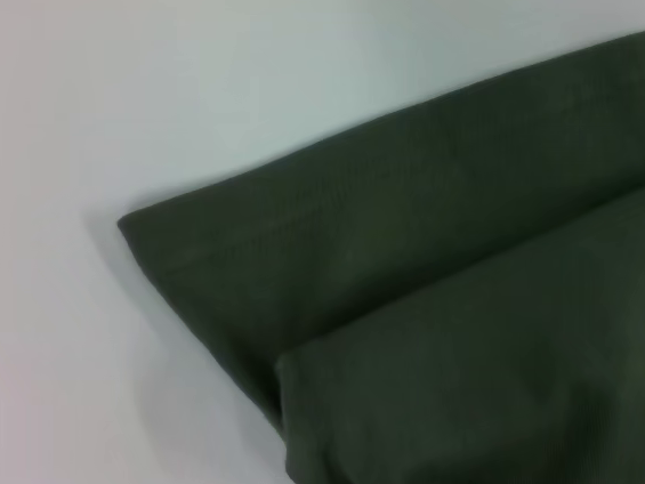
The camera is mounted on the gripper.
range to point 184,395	197 millimeters
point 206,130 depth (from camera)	220 millimeters
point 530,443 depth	212 millimeters
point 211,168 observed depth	217 millimeters
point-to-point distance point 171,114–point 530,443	150 millimeters
